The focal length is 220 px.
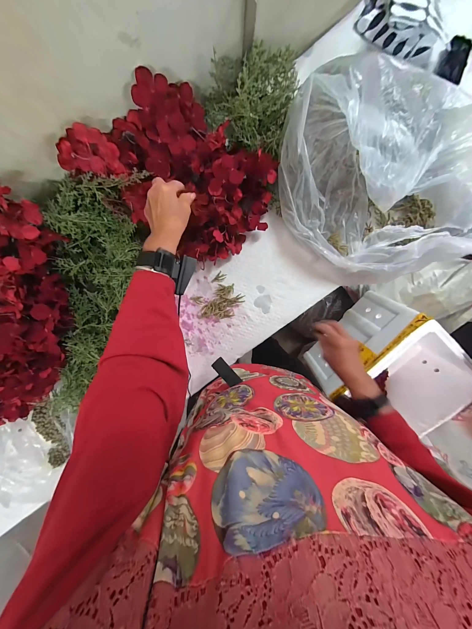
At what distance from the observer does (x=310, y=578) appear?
0.142m

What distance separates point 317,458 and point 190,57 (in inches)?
24.85

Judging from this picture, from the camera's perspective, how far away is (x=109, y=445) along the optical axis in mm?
222

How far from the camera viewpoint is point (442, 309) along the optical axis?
33.89 inches

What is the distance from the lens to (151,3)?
12.05 inches

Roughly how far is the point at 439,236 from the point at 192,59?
1.998ft

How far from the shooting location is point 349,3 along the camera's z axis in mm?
514

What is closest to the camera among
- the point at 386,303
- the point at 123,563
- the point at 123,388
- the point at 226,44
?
the point at 123,563

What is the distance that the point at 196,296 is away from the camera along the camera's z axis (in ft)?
1.841

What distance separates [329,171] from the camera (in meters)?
0.474

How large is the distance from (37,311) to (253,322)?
0.434 m

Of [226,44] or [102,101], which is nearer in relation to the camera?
[102,101]

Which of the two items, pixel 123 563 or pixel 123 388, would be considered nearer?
pixel 123 563

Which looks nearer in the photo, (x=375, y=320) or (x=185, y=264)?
(x=185, y=264)

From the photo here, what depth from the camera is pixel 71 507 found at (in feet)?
0.604

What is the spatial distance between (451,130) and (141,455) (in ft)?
2.415

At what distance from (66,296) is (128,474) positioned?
15.61 inches

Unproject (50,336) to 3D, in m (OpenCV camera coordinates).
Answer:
(-0.329, 0.039, 0.397)

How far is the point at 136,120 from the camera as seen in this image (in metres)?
0.412

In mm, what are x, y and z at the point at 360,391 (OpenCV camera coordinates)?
(230, 142, 413)

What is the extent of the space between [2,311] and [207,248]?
41.3 cm

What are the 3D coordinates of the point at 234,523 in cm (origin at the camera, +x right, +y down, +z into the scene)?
(-0.1, 16.0, 17.2)

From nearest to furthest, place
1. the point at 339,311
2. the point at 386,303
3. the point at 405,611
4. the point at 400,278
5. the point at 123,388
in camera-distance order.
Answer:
the point at 405,611 → the point at 123,388 → the point at 386,303 → the point at 400,278 → the point at 339,311
